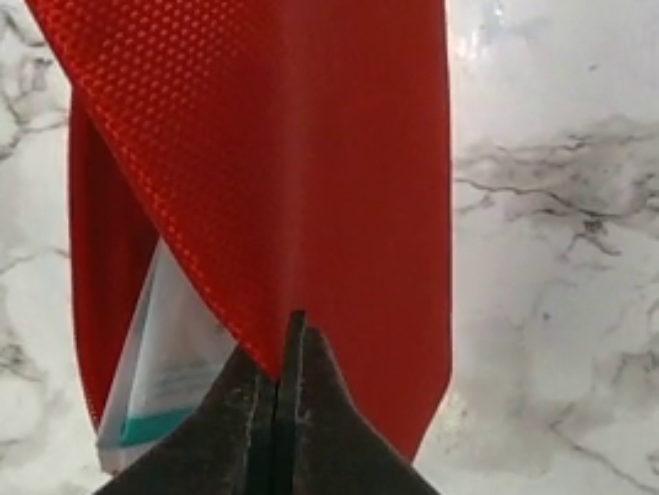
Is it the case that the point at <357, 299> is closer to the camera than the point at <50, 151>?
(A) No (B) Yes
-> B
the point at <601, 267> further from lens than the point at <335, 247>
(A) Yes (B) No
-> A
depth of the point at <399, 355>
(A) 188 mm (B) 40 mm (C) 19 mm (D) 87 mm
-> A
Can you tell how far the point at <402, 365> is from the camera?
(A) 908 mm (B) 416 mm (C) 191 mm
-> C
Could you estimate how far the point at <55, 129> is from the camera?
(A) 188 mm (B) 360 mm
-> B
Roughly how far is the point at <357, 299> from the point at <399, 355> in the actual scene?
(A) 15 mm (B) 27 mm
-> B
